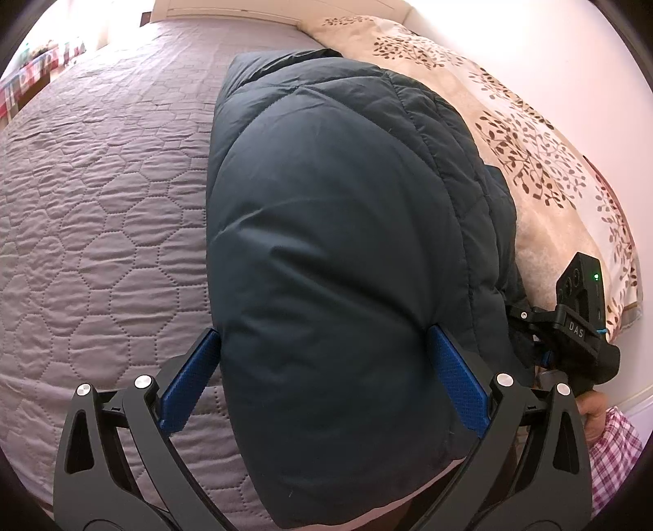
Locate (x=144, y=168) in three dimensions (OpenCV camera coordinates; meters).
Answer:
(-0.179, -0.093, 0.187)

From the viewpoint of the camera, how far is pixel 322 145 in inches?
4.33

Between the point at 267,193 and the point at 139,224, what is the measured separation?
5.29 inches

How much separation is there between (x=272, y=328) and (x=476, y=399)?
83 millimetres

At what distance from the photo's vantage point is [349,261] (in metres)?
0.100

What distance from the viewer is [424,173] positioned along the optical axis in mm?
120

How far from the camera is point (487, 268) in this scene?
0.420 feet

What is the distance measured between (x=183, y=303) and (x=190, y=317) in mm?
11

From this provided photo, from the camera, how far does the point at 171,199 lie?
0.185m

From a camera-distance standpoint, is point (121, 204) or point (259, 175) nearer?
point (259, 175)

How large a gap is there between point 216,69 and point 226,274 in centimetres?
50.7

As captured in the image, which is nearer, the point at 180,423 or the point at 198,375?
the point at 180,423

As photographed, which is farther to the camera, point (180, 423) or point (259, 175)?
point (259, 175)

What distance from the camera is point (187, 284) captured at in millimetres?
158

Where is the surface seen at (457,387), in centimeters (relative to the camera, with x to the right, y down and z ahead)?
(5.2, 4.9, 7.8)

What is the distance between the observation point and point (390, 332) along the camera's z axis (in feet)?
0.334

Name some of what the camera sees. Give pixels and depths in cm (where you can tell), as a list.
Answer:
- cream leaf-print duvet (531,155)
- dark navy quilted puffer jacket (335,253): 10.0 cm
- grey hexagon-stitched bedspread (102,213)

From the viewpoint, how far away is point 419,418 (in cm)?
9.8
